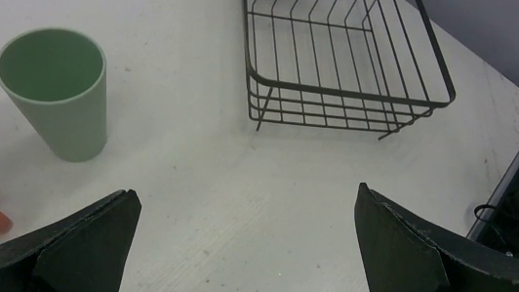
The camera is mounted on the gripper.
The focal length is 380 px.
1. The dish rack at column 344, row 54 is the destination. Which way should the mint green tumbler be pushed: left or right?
right
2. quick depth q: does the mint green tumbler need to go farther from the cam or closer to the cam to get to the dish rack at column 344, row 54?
farther
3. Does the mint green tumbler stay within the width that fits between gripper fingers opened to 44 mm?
No
